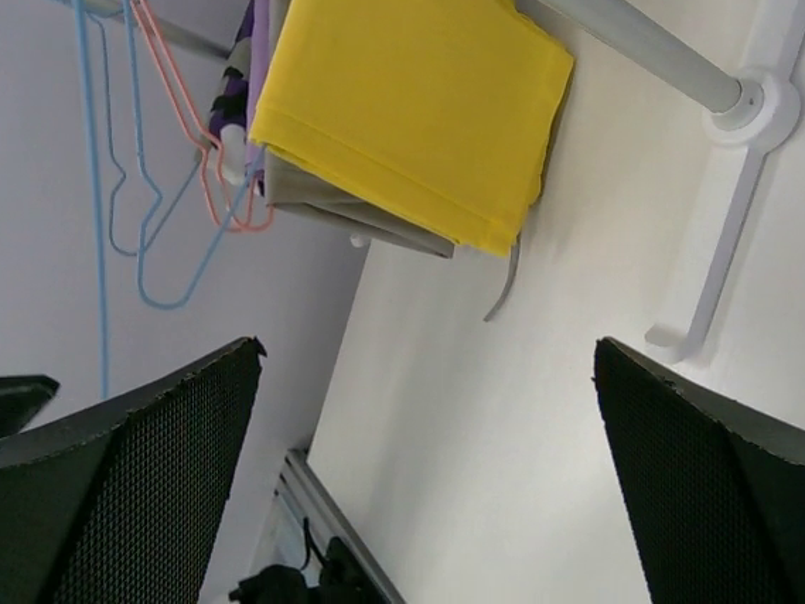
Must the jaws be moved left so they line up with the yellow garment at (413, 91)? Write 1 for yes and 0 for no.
1
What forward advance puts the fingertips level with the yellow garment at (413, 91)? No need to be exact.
33 cm.
